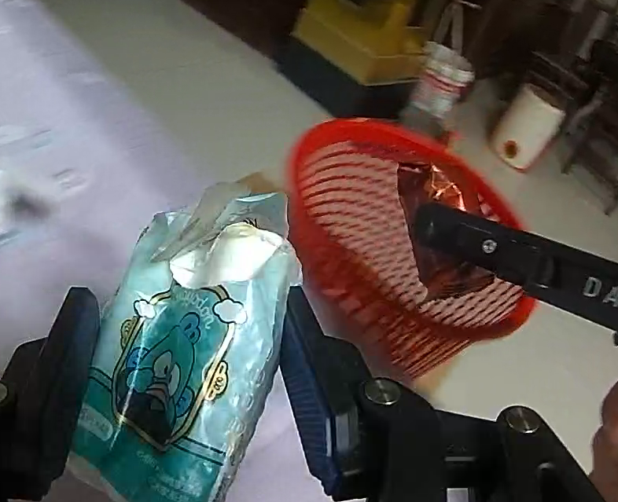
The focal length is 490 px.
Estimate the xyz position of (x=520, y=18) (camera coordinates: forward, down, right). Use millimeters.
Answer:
(2837, -1475, 1555)

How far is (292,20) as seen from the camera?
7.189ft

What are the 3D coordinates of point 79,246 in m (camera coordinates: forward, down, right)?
(0.245, 0.000, -0.125)

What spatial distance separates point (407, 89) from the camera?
7.348 ft

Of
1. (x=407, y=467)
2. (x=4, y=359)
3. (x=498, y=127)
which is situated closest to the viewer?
(x=407, y=467)

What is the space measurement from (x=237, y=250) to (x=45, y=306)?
0.158 meters

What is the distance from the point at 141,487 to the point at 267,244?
2.39 inches

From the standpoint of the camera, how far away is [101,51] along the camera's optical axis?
184.1 centimetres

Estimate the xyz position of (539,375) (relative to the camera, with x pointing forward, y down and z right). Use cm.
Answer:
(148.6, 44.0, 80.4)

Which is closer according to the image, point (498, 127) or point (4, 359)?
point (4, 359)

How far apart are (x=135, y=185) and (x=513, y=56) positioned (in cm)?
367.1

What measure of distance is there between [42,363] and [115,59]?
2.095 meters

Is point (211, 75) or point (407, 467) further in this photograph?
point (211, 75)

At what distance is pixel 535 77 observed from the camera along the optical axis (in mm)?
2625

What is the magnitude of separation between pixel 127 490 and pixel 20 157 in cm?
26.1

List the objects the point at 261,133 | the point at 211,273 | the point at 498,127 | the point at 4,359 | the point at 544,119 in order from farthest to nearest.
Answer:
the point at 498,127, the point at 544,119, the point at 261,133, the point at 4,359, the point at 211,273

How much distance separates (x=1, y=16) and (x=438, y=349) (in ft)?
1.651

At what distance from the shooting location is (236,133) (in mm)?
1769

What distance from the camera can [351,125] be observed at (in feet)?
1.259

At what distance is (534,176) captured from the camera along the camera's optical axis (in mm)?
2504

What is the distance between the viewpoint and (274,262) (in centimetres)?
10.9

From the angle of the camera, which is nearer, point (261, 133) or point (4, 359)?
point (4, 359)

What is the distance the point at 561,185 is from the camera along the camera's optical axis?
8.519ft
